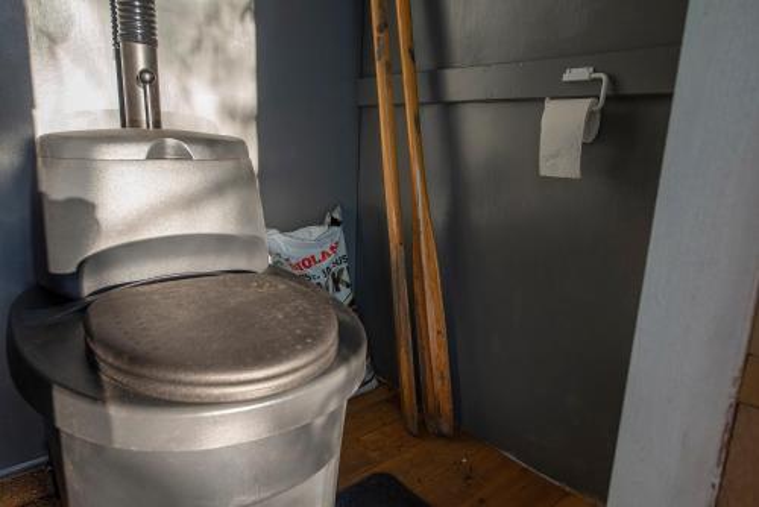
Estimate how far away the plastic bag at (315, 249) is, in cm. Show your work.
Edge pixels: (339, 206), (339, 301)
Physical span ≈ 27.5 cm
Span in pixels = 301 - 206 = 95 px
Focal length ≈ 530 px
Depth = focal length × physical span / span in pixels = 530 × 27.5 / 95 = 153.4 cm
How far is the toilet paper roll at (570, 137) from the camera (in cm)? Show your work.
Edge pixels: (570, 98), (570, 178)
Physical span ≈ 15.1 cm
Span in pixels = 178 - 98 = 80 px
Depth = focal length × physical span / span in pixels = 530 × 15.1 / 80 = 100.0 cm
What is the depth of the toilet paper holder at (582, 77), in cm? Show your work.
Edge pixels: (565, 70), (604, 105)
Physical span ≈ 9.7 cm
Span in pixels = √((604 - 565)² + (105 - 70)²) = 52 px
Depth = focal length × physical span / span in pixels = 530 × 9.7 / 52 = 98.9 cm
